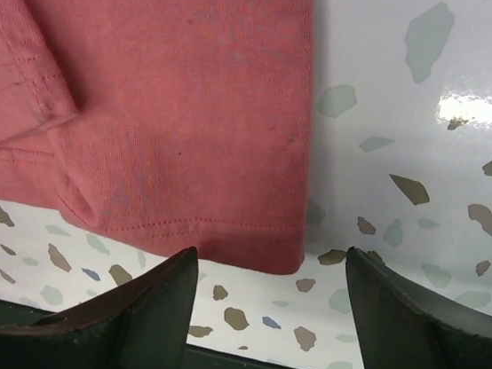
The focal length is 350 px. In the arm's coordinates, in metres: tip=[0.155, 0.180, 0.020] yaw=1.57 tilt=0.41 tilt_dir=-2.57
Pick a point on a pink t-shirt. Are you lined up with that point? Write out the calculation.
Pink t-shirt: pixel (149, 116)
Spot straight below the gripper: (271, 256)
Offset right in the picture ~ -0.047 m
Offset up in the picture ~ 0.057 m
Picture right, in the arm's axes = (cos(yaw), sin(yaw)) = (cos(1.57), sin(1.57)) = (0.001, 1.000)
Picture up, in the arm's axes = (-sin(yaw), cos(yaw)) = (-1.000, 0.001)
Move = offset right * picture right + offset up * picture up = -0.047 * (0.001, 1.000) + 0.057 * (-1.000, 0.001) = (-0.057, -0.047) m
Target = tip + move = (0.155, 0.180) + (-0.057, -0.047) = (0.098, 0.133) m
Distance to move = sqrt((-0.057)**2 + (-0.047)**2) = 0.074 m
Lined up (within 0.02 m)? 0.074 >= 0.02, so no
